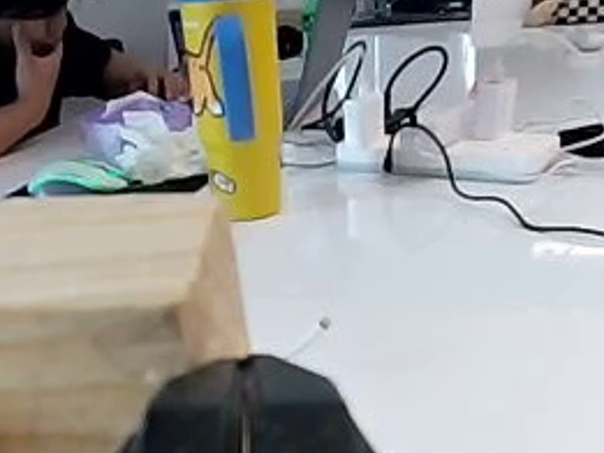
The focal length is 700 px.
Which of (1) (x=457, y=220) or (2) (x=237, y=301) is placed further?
(1) (x=457, y=220)

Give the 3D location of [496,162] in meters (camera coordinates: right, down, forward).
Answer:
(0.186, -0.057, 0.733)

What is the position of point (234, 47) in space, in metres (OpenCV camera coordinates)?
(-0.058, -0.146, 0.620)

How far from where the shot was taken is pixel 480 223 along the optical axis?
653mm

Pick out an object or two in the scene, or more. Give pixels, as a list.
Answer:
- cup we see bright windows (237, 114)

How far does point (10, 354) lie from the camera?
3.85 inches

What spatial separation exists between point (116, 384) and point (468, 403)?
1.047 ft

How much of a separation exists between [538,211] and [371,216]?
0.14 metres

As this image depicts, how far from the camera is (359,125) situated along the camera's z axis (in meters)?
0.82

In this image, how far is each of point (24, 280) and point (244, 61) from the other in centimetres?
54.3

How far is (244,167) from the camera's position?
660 mm

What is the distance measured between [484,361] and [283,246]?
0.815 ft

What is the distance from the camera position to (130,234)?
0.11m

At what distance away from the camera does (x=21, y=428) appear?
102mm

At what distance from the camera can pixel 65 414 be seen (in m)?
0.10

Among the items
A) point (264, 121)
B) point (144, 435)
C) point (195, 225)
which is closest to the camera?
point (144, 435)

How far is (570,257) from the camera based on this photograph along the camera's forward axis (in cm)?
56.7

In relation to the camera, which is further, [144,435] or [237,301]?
[237,301]
